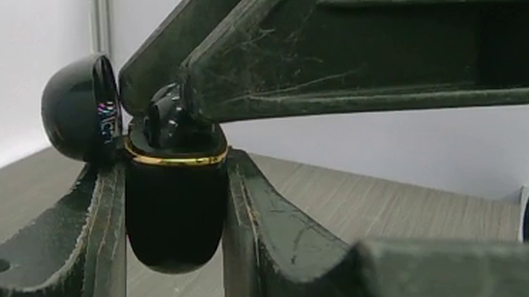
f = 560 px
Quick check: width of the glossy black earbud at (x=80, y=103)? Roughly is fine.
16 mm
Please tell me the depth of the glossy black earbud at (x=80, y=103) as seen from the camera. Roughly is fine.
111 mm
